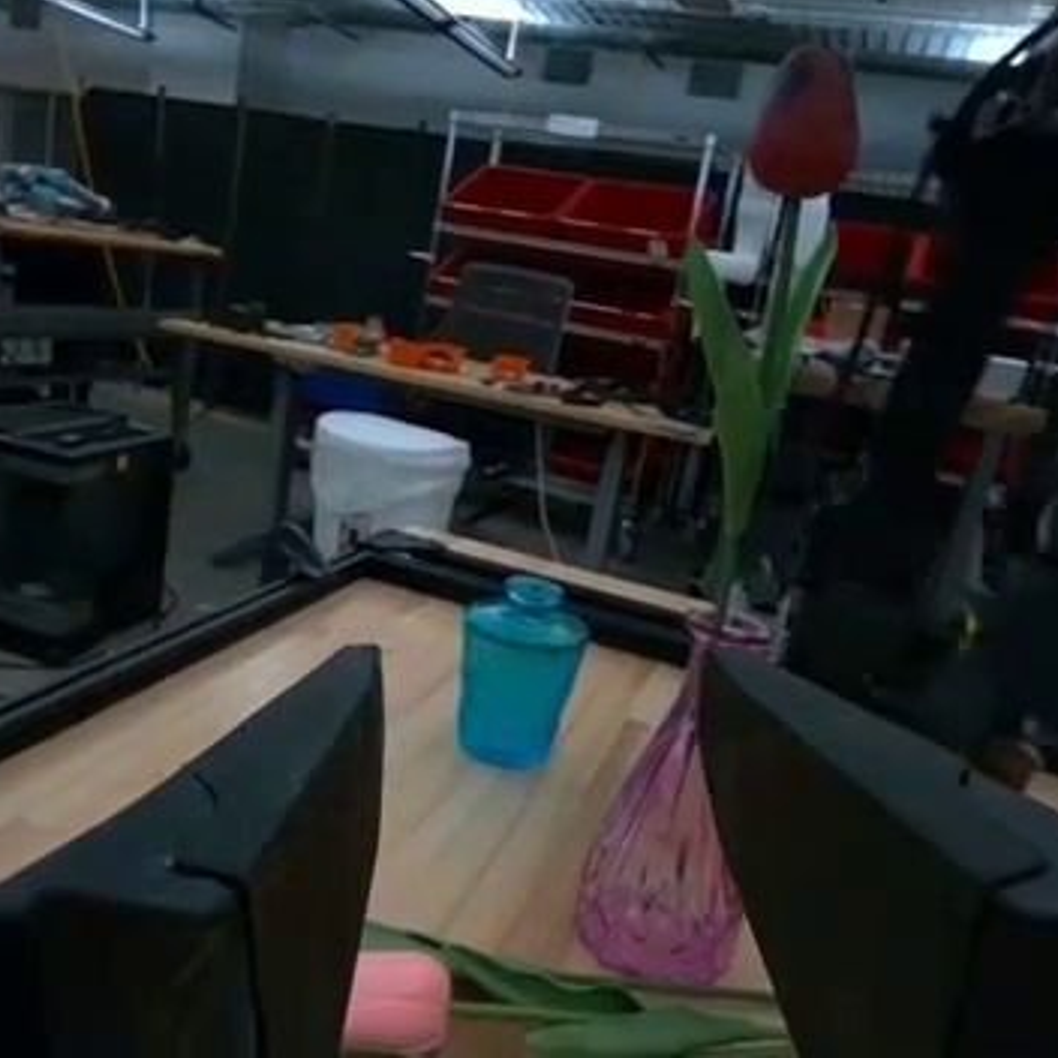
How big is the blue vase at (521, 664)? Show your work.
Real size ≈ 10.6 cm
Endpoints: (506, 768), (534, 578)
Size in the image = √((534 - 506)² + (768 - 578)²) = 192 px
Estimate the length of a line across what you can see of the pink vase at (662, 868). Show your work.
Real size ≈ 11.8 cm
Endpoints: (652, 978), (680, 688)
Size in the image = √((680 - 652)² + (978 - 688)²) = 291 px
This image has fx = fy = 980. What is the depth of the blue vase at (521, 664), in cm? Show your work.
Depth = focal length · real size / size in the image = 980 · 10.6 / 192 = 54.1 cm
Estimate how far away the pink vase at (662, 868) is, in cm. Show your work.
Depth = focal length · real size / size in the image = 980 · 11.8 / 291 = 39.7 cm
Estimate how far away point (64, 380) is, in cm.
375.8
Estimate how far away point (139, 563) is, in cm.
257.5
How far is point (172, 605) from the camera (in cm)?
272.5
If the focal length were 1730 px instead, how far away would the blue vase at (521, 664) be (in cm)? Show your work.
Depth = focal length · real size / size in the image = 1730 · 10.6 / 192 = 95.5 cm
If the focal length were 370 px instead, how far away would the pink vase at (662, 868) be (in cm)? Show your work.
Depth = focal length · real size / size in the image = 370 · 11.8 / 291 = 15.0 cm
